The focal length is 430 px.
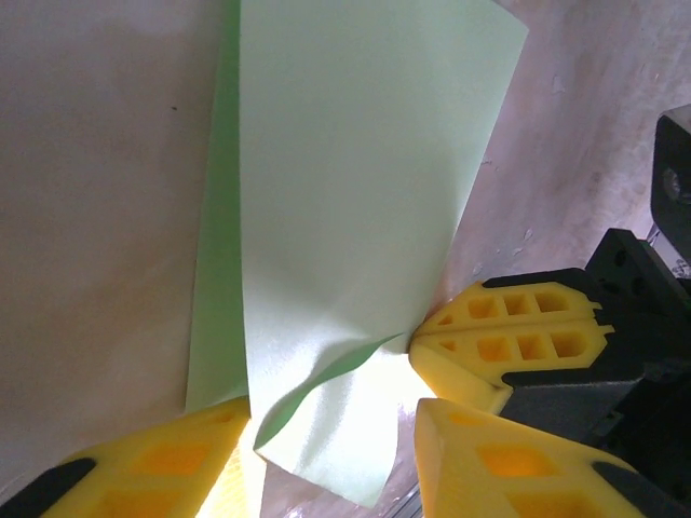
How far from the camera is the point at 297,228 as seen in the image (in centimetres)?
9.7

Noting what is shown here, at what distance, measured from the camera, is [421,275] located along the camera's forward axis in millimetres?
147

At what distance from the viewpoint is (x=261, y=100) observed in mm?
77

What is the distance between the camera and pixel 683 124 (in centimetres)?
12.0

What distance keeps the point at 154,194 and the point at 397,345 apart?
0.352 ft

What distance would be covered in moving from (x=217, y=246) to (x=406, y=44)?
0.063m

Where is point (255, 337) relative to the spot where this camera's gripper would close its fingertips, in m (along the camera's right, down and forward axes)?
(-0.020, -0.017, 0.006)

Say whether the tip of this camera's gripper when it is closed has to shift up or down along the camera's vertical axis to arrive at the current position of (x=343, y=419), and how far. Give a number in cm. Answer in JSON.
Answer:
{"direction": "down", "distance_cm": 1.9}

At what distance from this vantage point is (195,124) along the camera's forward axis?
0.232ft

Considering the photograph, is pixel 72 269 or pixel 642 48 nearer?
pixel 72 269

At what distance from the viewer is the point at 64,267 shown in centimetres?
6.5

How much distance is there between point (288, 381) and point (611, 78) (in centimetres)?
21.0

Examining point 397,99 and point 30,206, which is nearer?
point 30,206

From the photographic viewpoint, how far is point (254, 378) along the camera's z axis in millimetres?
104

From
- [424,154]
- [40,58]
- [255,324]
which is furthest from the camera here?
[424,154]

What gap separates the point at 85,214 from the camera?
2.53 inches

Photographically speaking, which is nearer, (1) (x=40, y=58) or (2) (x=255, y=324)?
(1) (x=40, y=58)

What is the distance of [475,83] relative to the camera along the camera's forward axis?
0.124m

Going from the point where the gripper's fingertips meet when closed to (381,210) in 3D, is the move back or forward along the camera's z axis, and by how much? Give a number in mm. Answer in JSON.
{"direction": "forward", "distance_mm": 23}

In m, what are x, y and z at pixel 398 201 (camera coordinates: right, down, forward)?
(0.017, -0.017, 0.120)

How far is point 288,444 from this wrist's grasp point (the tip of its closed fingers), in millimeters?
39

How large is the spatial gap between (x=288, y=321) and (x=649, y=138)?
34.0 cm

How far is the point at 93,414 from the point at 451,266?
0.412ft

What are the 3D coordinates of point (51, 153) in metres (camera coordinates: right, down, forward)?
(-0.040, -0.015, 0.058)

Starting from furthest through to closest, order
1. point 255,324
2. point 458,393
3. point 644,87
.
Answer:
point 644,87, point 458,393, point 255,324

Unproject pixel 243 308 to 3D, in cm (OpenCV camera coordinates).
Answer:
(-2.1, 1.0, 9.5)

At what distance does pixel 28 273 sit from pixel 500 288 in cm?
14.8
